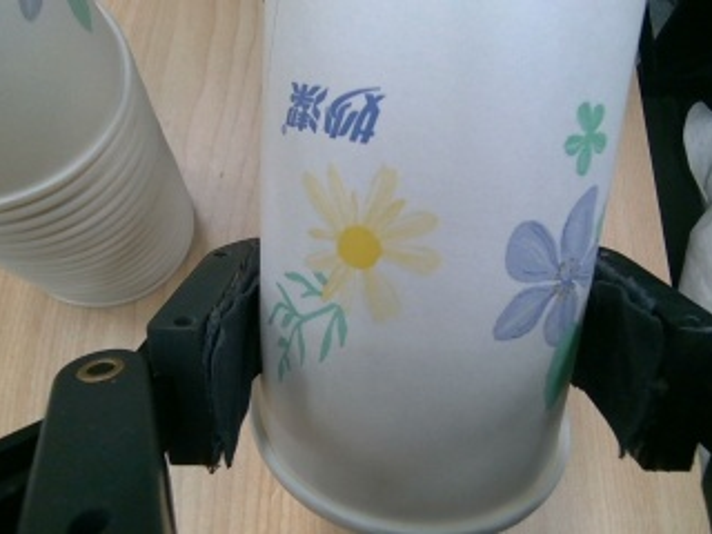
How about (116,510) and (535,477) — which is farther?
(535,477)

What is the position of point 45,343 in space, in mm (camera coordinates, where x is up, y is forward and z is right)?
(-31, 191, -124)

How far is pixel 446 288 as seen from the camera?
66 millimetres

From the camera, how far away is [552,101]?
0.06m

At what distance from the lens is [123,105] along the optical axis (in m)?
0.12

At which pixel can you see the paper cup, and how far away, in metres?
(423, 223), 0.063 metres

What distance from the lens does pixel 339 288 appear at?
70 millimetres

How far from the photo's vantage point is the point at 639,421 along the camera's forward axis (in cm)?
7.1

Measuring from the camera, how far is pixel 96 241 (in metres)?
0.15

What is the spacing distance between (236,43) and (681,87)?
0.28 metres

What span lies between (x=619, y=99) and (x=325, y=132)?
0.04m

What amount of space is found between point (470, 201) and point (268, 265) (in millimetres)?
35

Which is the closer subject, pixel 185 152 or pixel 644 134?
pixel 185 152

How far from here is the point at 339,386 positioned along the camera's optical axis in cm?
7.5

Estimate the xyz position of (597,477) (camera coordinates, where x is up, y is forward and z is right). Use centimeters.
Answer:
(-8.9, 20.3, 10.2)

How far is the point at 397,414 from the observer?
2.92 inches

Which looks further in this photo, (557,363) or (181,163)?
(181,163)

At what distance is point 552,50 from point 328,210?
0.03m
